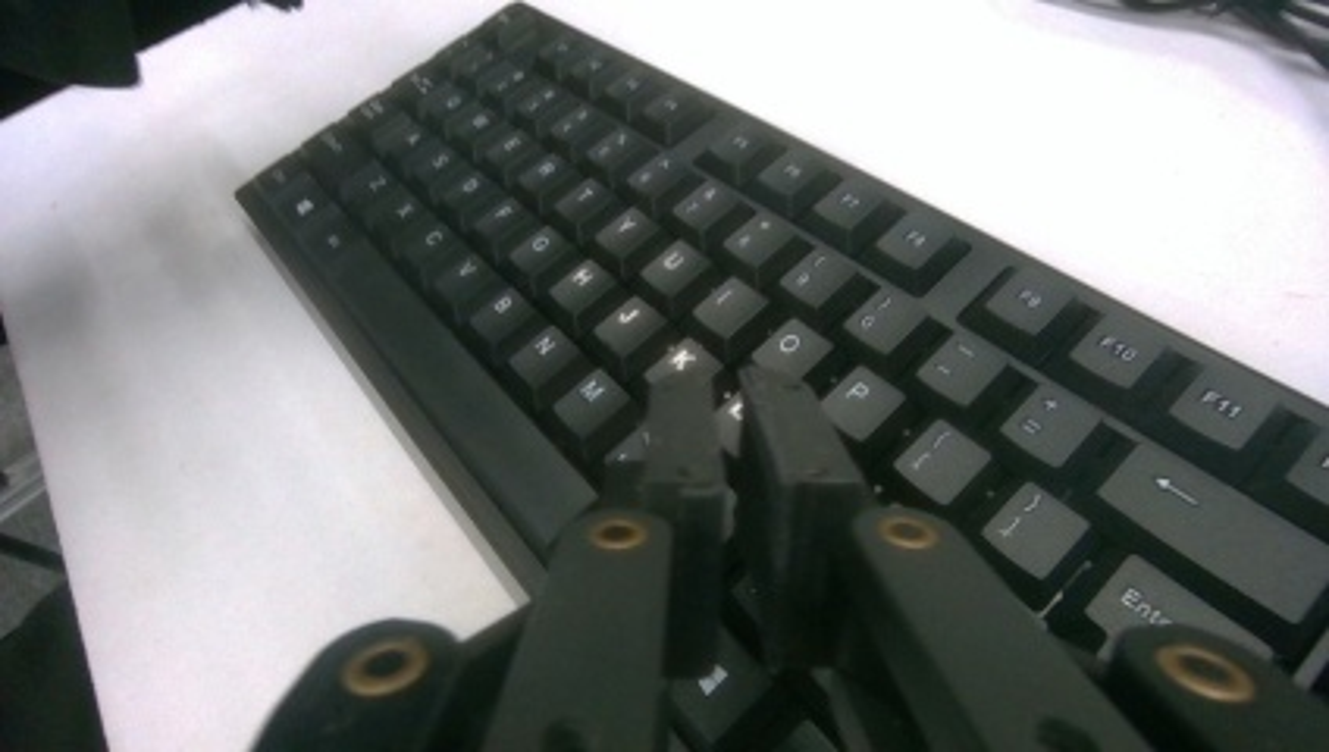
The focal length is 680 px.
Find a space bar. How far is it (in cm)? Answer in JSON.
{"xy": [537, 487], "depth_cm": 14.3}
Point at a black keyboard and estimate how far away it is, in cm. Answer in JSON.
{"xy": [556, 236], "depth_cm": 18.0}
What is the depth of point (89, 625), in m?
0.167
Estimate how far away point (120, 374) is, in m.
0.214
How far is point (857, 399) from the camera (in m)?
0.137
